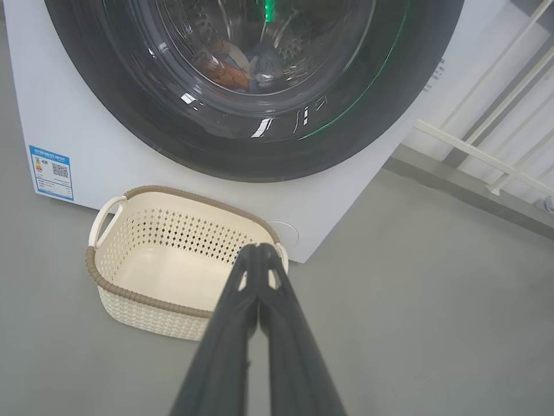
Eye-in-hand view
point 202,311 z-depth (cm) = 37
point 427,132 camera distance (cm) = 137
measured depth of point 542,82 (cm) = 118
line length point 427,132 to point 551,199 (cm) = 87
